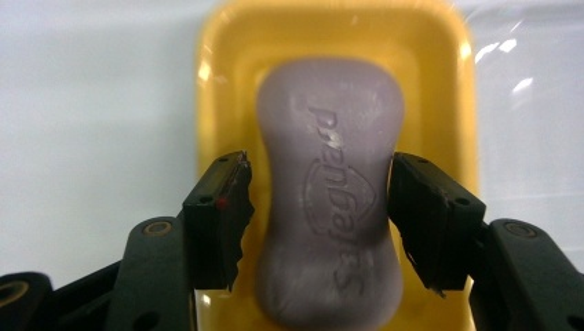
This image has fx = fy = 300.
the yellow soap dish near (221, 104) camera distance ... 10 cm
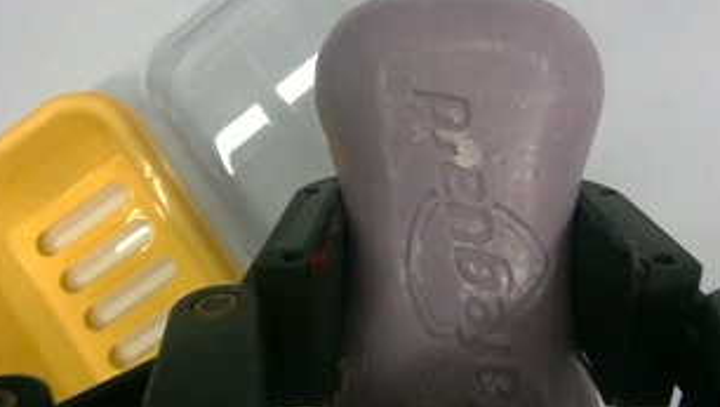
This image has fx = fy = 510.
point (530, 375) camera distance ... 8 cm
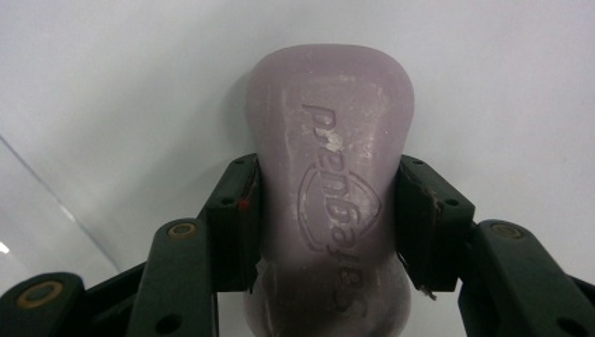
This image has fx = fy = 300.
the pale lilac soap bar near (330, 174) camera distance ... 7 cm
